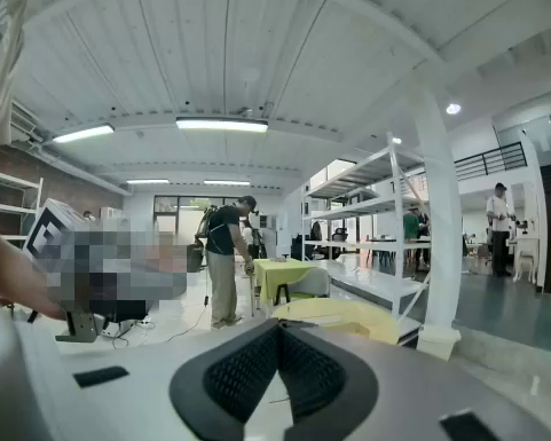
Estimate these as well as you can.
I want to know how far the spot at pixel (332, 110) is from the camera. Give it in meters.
~2.221 m.
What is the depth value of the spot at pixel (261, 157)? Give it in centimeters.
~384.3 cm.
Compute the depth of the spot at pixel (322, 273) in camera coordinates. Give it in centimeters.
~161.3 cm.
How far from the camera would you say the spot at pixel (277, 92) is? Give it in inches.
~75.3 in.
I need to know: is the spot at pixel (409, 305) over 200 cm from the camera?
No.
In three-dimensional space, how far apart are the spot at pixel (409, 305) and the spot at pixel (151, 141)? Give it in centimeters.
~449.2 cm.
